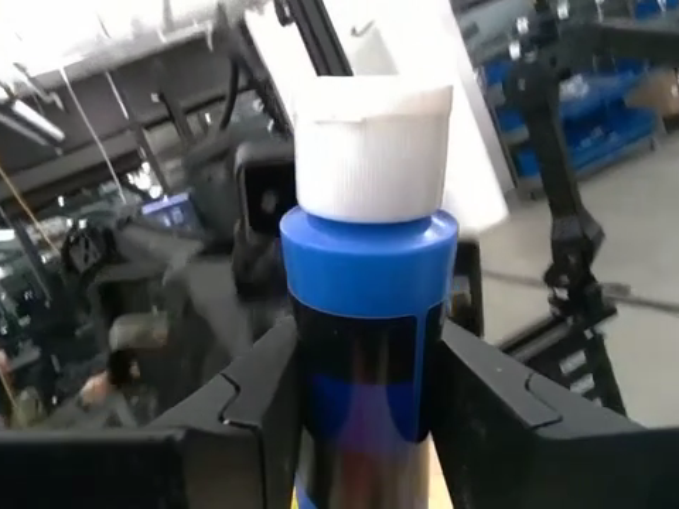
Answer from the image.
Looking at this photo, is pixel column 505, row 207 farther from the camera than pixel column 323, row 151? Yes.
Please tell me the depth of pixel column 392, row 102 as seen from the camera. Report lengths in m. 0.07 metres.
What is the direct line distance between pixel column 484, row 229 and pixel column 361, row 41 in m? 2.19 metres.
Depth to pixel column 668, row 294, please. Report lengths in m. 2.34 metres.
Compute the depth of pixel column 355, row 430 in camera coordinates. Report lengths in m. 0.09 metres.
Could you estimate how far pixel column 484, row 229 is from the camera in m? 4.74 metres.
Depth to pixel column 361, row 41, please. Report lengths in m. 4.20 metres.
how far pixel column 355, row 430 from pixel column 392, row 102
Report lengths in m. 0.06 metres.
